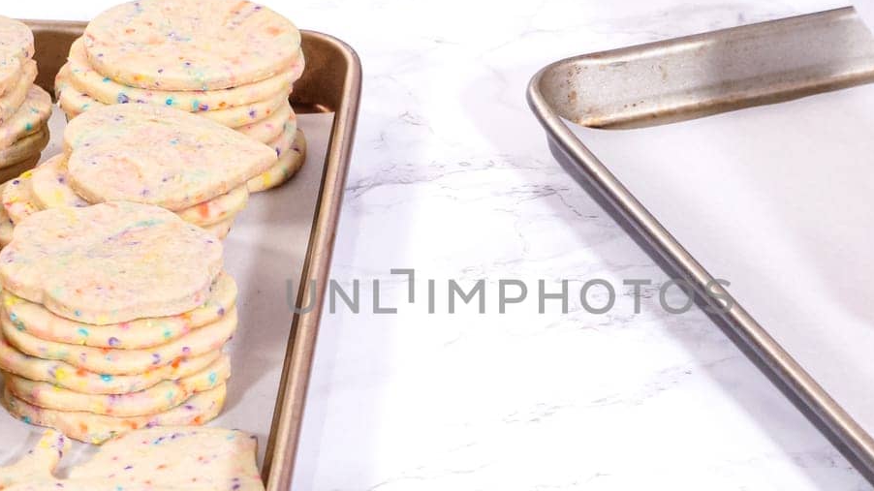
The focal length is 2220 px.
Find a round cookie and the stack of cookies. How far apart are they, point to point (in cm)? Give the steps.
Round cookie: at (125, 355), depth ≈ 75.0 cm
Stack of cookies: at (133, 172), depth ≈ 81.5 cm
Offset in the image plane ≈ 6.6 cm
Depth offset = 81.5 - 75.0 = 6.5 cm
Distance = √(offset in the image plane² + depth offset²) = √(6.6² + 6.5²) = 9.3 cm
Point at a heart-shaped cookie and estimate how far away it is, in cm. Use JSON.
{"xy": [110, 262], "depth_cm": 76.3}
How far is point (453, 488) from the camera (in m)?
0.752
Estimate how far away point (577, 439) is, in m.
0.773
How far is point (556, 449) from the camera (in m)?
0.768
